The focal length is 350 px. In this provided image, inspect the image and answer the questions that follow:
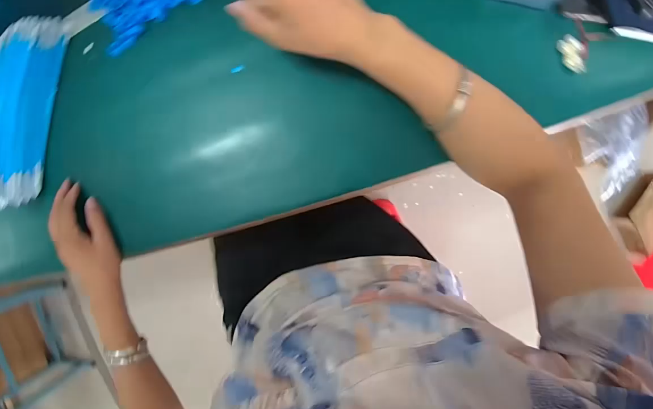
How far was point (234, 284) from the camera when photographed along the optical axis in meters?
0.468

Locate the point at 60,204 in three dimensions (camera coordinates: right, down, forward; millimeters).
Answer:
(-296, 11, 305)

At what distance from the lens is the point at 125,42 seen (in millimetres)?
320

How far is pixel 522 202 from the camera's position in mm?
284

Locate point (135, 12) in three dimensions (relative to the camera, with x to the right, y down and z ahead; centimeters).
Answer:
(-22.2, -20.5, 30.6)

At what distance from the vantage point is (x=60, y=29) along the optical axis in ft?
1.031

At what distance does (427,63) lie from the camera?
0.244 m

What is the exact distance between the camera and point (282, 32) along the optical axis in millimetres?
248

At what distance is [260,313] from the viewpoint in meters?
0.432

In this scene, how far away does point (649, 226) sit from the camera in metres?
0.886

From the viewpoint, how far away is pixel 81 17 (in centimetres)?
31.0
